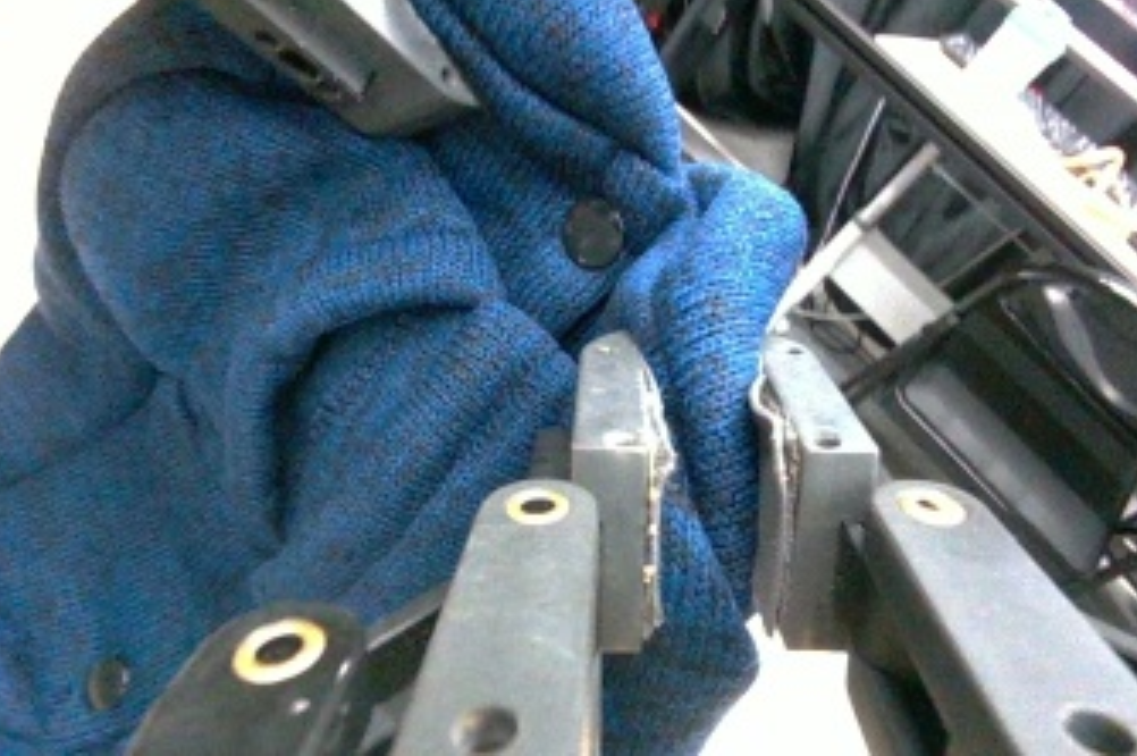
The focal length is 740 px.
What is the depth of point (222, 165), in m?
0.127
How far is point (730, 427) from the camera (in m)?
0.086
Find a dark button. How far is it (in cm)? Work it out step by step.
Position in the image: (594, 236)
Endpoints: (592, 199), (592, 267)
Apparent size = 267 - 199 = 68 px
Physical size: about 1.2 cm
Depth = focal length * physical size / apparent size = 740 * 1.2 / 68 = 13.1 cm
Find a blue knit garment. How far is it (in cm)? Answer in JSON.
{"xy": [284, 372], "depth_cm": 11.2}
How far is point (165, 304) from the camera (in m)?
0.136
